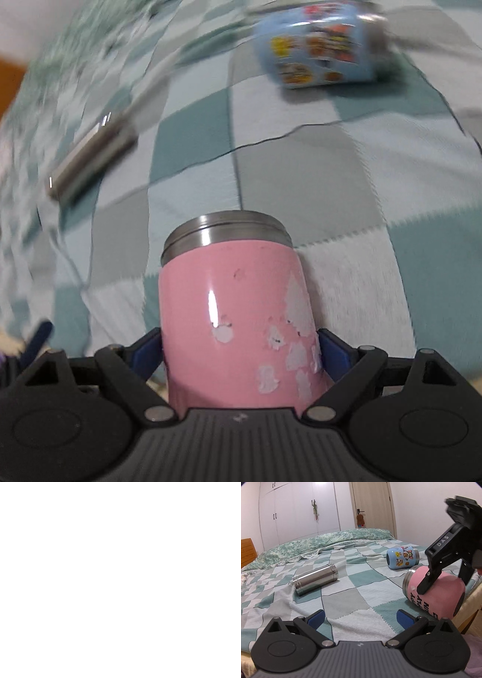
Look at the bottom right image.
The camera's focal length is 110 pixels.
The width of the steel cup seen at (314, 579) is 6.2 cm.
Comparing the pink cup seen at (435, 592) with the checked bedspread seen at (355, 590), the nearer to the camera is the pink cup.
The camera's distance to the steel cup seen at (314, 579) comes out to 33.5 cm.
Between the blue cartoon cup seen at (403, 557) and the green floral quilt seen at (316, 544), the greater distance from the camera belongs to the green floral quilt.
